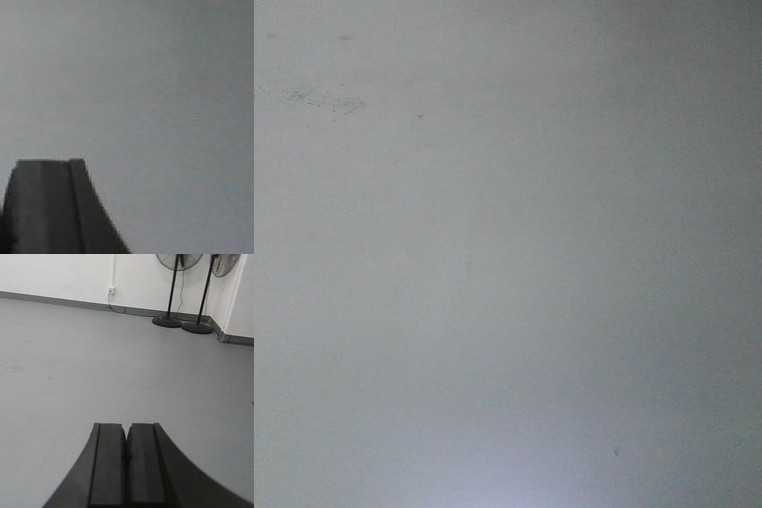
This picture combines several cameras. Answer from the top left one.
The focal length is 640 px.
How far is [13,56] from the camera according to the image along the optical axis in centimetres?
215.8

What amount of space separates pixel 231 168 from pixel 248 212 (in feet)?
0.55

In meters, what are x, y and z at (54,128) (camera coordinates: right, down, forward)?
(-0.198, 0.006, 1.788)

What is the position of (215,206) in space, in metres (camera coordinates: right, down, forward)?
(0.195, 0.177, 1.561)

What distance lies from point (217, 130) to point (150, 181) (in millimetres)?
314

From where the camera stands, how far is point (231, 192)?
161.5 centimetres

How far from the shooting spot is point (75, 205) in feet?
0.41

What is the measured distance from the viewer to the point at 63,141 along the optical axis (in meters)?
1.73

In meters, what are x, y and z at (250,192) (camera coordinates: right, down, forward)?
(0.281, 0.149, 1.622)

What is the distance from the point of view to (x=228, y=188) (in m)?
1.62

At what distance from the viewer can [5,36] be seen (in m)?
2.28

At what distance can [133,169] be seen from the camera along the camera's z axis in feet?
5.44

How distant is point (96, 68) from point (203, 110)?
1.260ft

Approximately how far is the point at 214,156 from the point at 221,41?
2.408 feet

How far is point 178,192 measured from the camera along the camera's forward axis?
1591 millimetres

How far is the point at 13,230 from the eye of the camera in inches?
4.61
